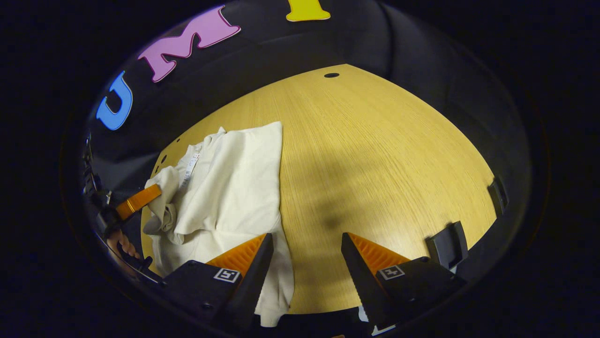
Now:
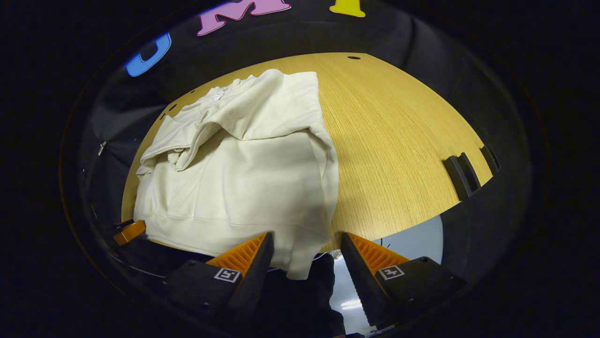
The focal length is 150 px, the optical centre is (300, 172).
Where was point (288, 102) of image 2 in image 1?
[248, 181]
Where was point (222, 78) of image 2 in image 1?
[202, 122]
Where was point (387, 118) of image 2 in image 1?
[363, 191]
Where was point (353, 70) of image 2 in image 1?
[327, 97]
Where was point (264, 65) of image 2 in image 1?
[238, 103]
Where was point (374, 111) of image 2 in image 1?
[346, 184]
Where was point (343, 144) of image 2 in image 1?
[302, 243]
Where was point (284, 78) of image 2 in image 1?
[245, 140]
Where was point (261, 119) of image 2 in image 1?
[227, 207]
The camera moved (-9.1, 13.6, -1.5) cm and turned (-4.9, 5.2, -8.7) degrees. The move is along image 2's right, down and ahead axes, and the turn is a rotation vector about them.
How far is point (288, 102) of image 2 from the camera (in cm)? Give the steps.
In image 1: (248, 181)
Lens distortion: too large to triangulate
Depth ~ 26.1 cm
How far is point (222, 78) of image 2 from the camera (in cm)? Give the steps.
In image 1: (202, 122)
Lens distortion: too large to triangulate
Depth ~ 48.9 cm
